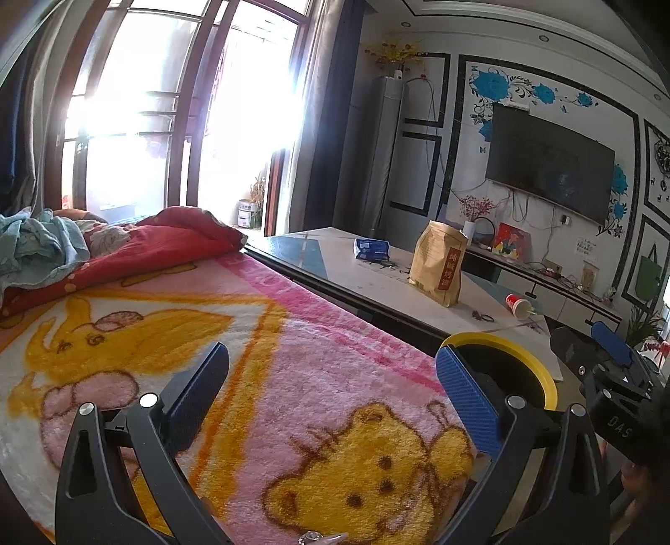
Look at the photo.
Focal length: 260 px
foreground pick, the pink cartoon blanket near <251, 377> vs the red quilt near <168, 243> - the pink cartoon blanket
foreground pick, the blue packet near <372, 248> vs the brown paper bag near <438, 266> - the brown paper bag
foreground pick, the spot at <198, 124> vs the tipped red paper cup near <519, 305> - the tipped red paper cup near <519, 305>
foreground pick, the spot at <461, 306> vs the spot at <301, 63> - the spot at <461, 306>
